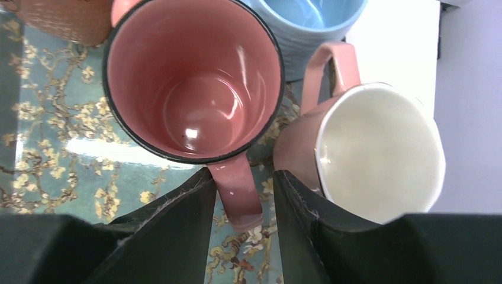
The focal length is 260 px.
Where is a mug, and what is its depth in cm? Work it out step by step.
Location: (379, 152)
Endpoints: (302, 100), (442, 182)
Size in the image = √((442 - 302)² + (182 - 100)²) = 162 px
Actual size ≈ 10.5 cm
Depth = focal length · actual size / size in the image = 260 · 10.5 / 162 = 16.9 cm
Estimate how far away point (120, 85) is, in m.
0.121
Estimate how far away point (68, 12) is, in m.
0.169
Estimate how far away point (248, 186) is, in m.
0.127
